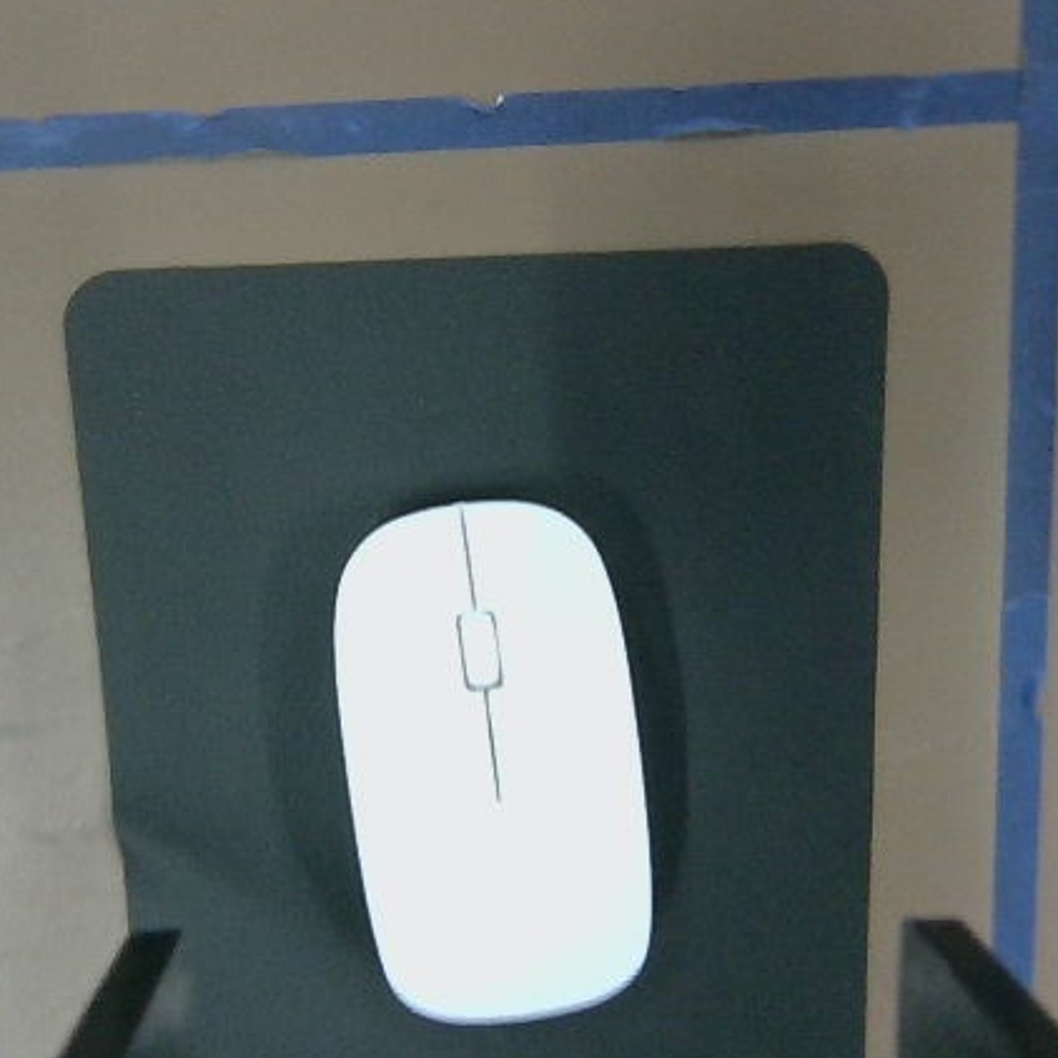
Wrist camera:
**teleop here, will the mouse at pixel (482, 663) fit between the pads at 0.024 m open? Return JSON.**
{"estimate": false}

